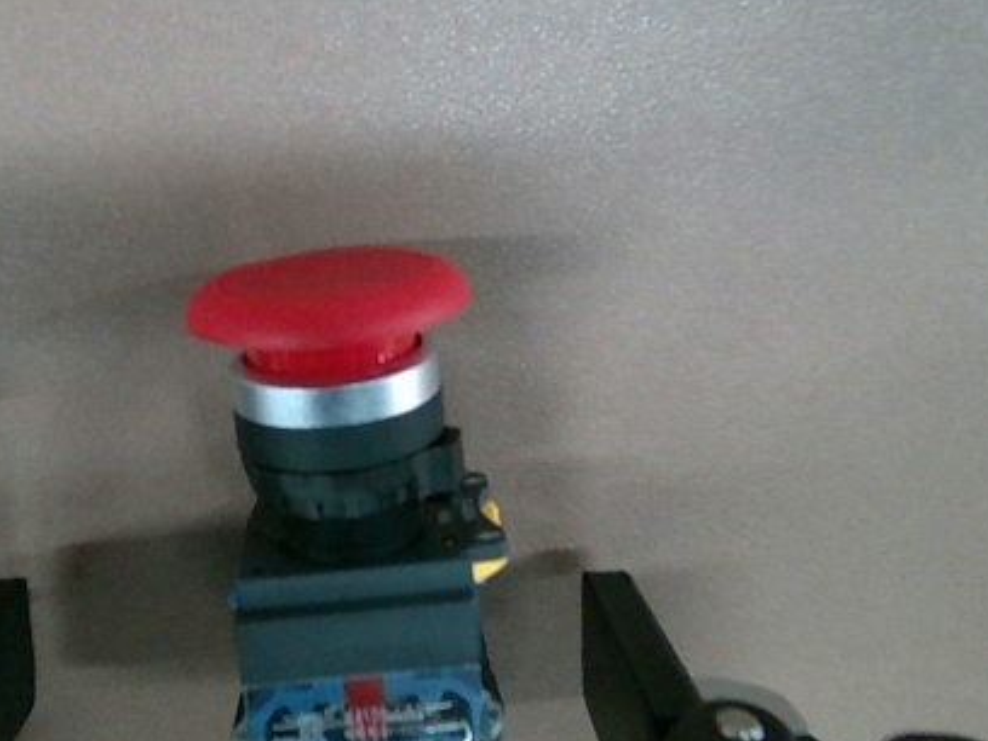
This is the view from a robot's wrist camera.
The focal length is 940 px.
**Question:** Work out how much the end effector should move sideways and vertically to point at the red button at 332,301. Give it in cm.
**Answer:** 0.6 centimetres to the right, 5.7 centimetres up

